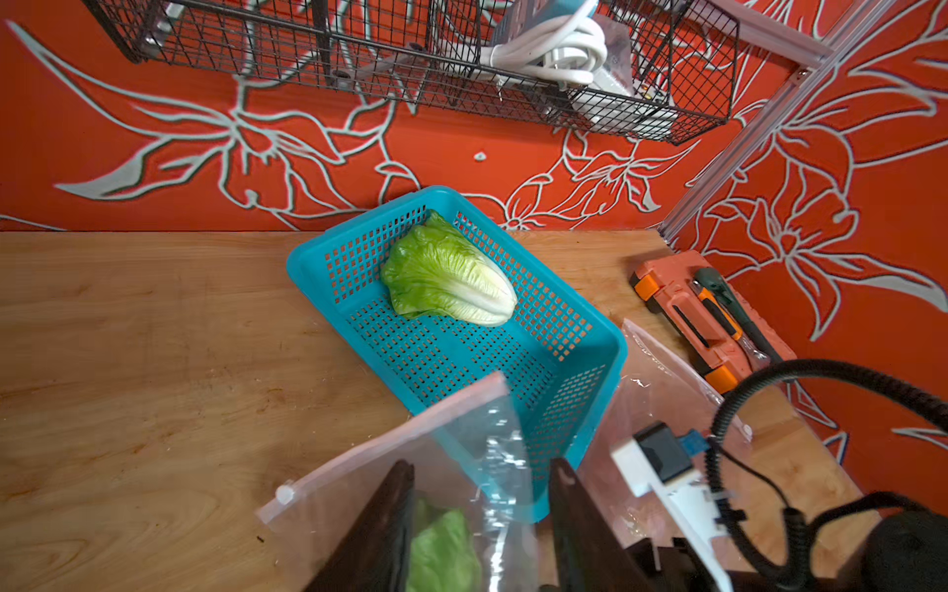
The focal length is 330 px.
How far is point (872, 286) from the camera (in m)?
0.564
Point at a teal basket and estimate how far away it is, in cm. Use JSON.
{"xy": [295, 264], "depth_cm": 34.5}
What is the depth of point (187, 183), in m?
0.409
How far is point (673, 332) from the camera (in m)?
0.627
